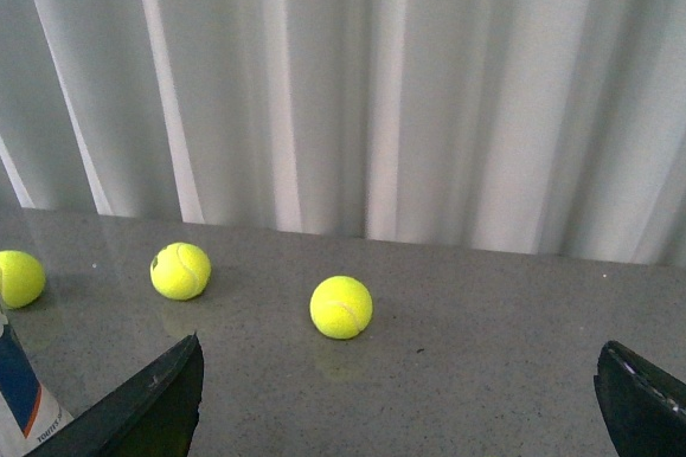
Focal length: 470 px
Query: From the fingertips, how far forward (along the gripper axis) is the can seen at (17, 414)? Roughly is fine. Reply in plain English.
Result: 4 inches from the fingertips.
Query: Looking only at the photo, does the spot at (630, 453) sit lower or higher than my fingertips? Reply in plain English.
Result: The spot at (630, 453) is lower in the photo.
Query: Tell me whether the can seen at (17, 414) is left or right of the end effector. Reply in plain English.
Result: I'm going with left.
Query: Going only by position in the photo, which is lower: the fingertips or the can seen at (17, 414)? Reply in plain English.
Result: In the photo, the can seen at (17, 414) appears lower than the fingertips.
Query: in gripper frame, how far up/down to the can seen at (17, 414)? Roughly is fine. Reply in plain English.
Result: Move the gripper 6 inches down.
